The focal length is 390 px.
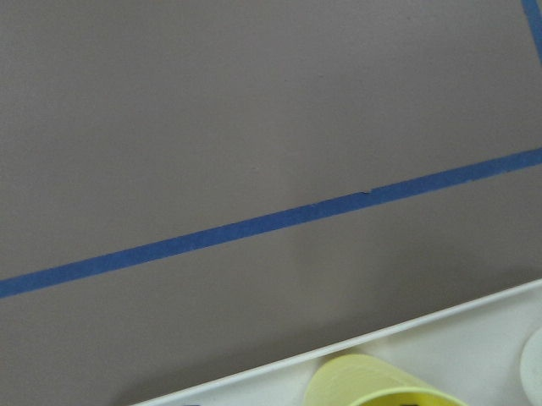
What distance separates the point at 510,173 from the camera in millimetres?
237

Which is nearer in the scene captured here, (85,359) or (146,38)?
(85,359)

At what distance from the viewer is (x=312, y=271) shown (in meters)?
0.228

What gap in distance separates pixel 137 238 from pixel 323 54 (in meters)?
0.157

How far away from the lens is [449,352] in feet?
0.731

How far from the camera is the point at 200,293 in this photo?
22.5 centimetres

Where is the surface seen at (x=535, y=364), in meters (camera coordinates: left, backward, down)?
(-0.151, -0.223, 0.091)

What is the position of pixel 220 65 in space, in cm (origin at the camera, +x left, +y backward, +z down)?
(3.1, -24.0, -8.5)

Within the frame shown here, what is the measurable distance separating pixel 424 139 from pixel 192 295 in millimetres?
166

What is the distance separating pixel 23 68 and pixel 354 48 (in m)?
0.202

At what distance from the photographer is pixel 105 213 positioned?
0.229 metres

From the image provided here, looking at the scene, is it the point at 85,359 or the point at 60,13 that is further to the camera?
the point at 60,13

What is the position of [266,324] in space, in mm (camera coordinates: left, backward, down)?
(3, -224, 68)

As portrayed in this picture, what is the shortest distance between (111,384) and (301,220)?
141 millimetres

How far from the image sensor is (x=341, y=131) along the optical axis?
0.237 metres

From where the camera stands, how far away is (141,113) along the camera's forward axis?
0.236m

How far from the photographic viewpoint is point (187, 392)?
213 millimetres

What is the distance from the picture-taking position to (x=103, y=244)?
0.745 ft

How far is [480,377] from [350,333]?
0.077 metres

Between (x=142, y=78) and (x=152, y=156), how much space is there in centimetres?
4.9
